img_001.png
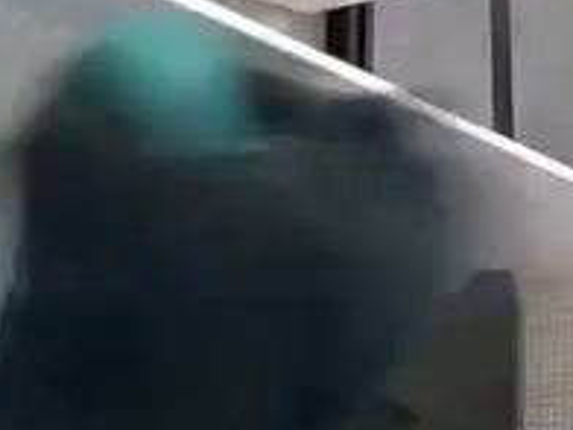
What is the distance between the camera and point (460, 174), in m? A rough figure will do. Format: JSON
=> {"result_m": 0.24}
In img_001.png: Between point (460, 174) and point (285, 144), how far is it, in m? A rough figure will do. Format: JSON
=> {"result_m": 0.05}
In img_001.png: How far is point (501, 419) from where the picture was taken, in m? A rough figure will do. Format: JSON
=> {"result_m": 0.07}
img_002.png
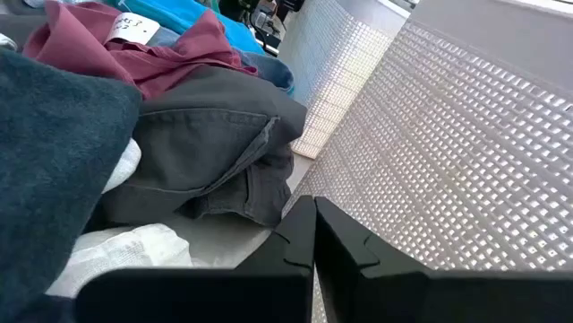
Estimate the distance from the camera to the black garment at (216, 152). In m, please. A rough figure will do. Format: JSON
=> {"result_m": 0.21}
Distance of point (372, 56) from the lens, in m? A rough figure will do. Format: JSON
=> {"result_m": 0.32}
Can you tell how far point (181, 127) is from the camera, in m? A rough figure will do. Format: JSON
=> {"result_m": 0.20}
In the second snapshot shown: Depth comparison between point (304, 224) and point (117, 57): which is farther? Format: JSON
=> {"result": "point (117, 57)"}
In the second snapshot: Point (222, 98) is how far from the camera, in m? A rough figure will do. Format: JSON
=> {"result_m": 0.21}
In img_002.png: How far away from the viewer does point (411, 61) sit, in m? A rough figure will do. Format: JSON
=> {"result_m": 0.19}
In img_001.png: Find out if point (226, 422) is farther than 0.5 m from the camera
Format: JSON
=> {"result": false}
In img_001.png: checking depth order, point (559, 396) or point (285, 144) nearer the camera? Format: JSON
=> {"result": "point (285, 144)"}
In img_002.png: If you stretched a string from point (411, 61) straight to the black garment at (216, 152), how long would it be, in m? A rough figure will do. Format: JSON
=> {"result_m": 0.15}
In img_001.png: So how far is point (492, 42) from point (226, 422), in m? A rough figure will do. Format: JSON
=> {"result_m": 2.04}
